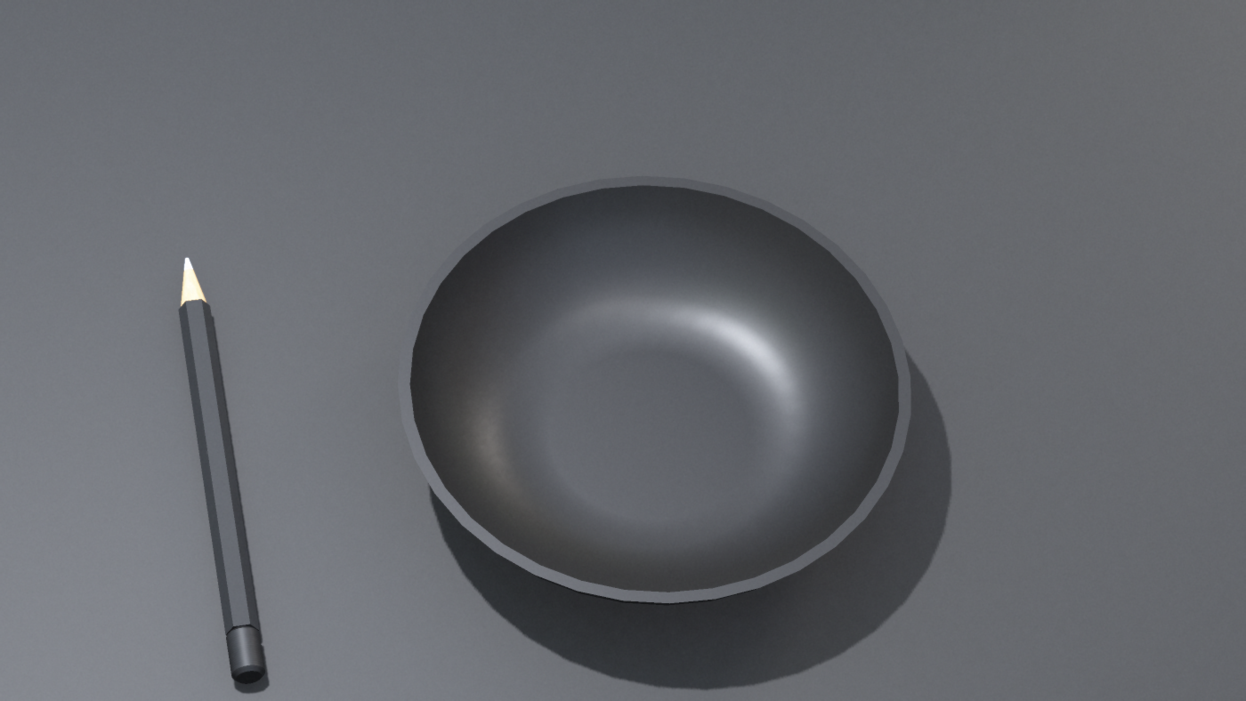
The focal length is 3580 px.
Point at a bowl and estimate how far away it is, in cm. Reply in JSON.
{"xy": [654, 390], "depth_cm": 90.6}
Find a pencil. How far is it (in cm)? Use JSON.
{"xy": [220, 484], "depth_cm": 88.0}
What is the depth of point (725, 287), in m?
0.918
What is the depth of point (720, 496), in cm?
88.9
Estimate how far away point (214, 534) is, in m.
0.874
